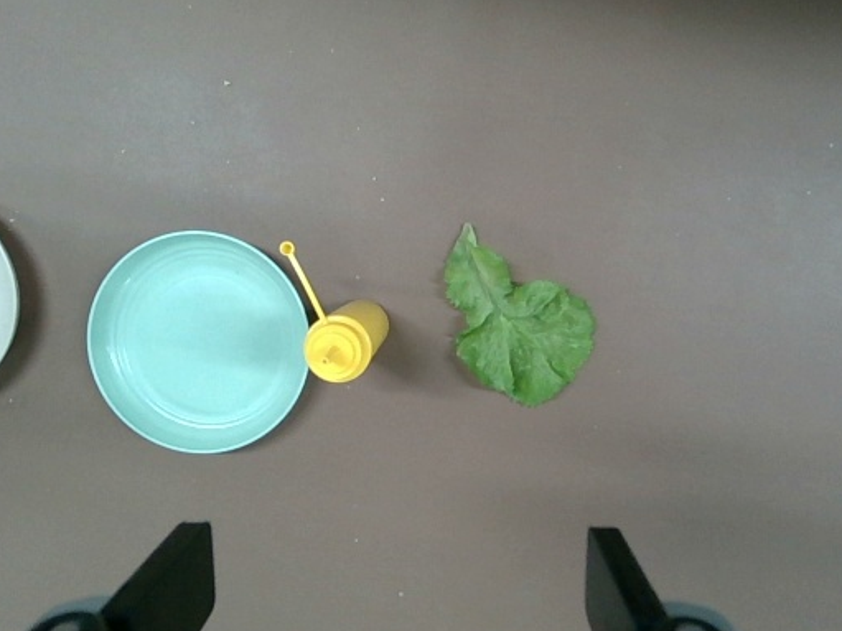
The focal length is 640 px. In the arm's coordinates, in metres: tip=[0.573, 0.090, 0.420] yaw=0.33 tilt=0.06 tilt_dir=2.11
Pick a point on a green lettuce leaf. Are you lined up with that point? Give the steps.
Green lettuce leaf: at (526, 340)
Spot straight below the gripper: (437, 348)
Error right in the image ≈ 0.080 m
Error up in the image ≈ 0.008 m
Image right, in the arm's axes = (cos(yaw), sin(yaw)) = (cos(0.33), sin(0.33)) = (0.946, 0.324)
Image up, in the arm's axes = (-sin(yaw), cos(yaw)) = (-0.324, 0.946)
Move = error right × image right + error up × image up = 0.080 × (0.946, 0.324) + 0.008 × (-0.324, 0.946) = (0.073, 0.033) m
Goal = tip + move = (0.573, 0.090) + (0.073, 0.033) = (0.646, 0.123) m
Length of the move = √(0.073² + 0.033²) = 0.080 m
Lined up (within 0.02 m)? 0.080 ≥ 0.02, so no
